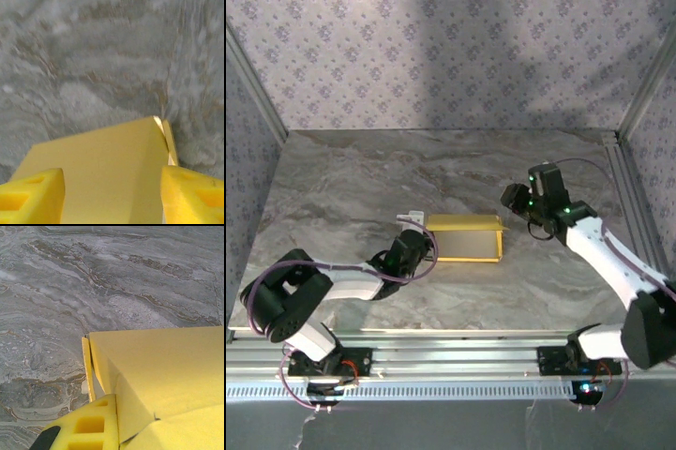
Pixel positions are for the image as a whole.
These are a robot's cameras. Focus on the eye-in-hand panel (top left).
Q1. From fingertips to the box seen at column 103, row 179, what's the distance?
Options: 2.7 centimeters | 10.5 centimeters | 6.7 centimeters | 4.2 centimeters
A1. 10.5 centimeters

